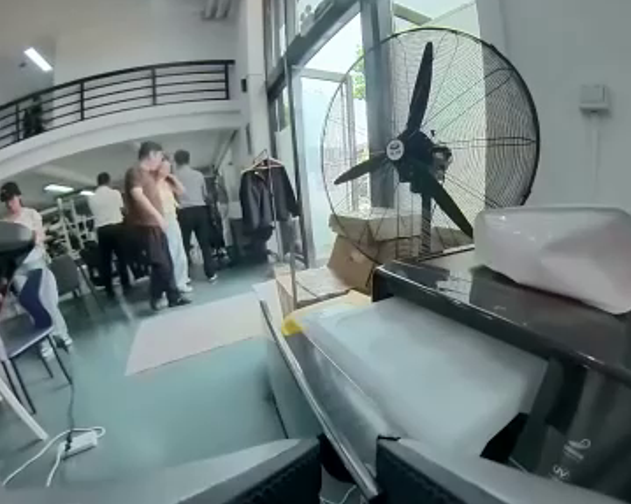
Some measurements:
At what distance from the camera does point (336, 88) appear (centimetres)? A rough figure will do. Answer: 318
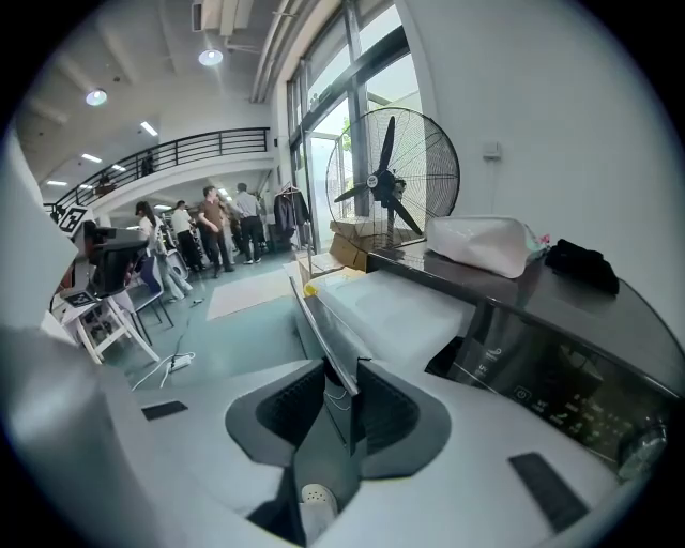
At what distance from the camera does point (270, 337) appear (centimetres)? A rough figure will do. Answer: 129
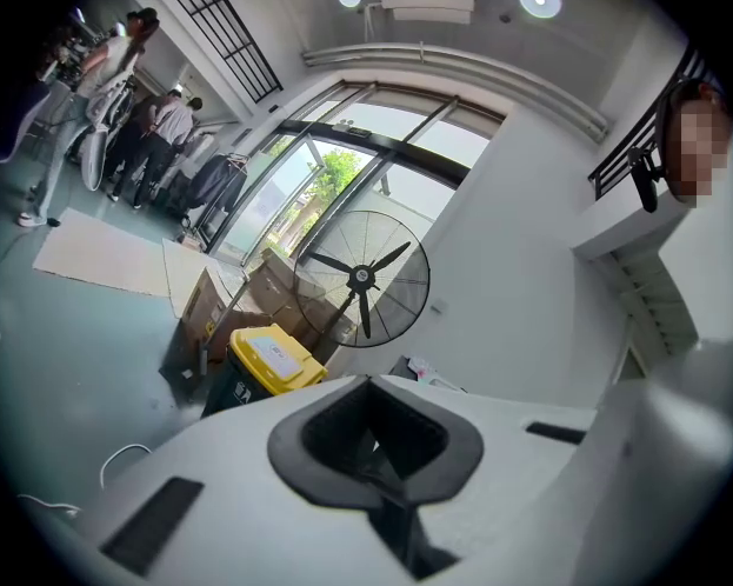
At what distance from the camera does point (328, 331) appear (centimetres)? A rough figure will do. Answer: 104
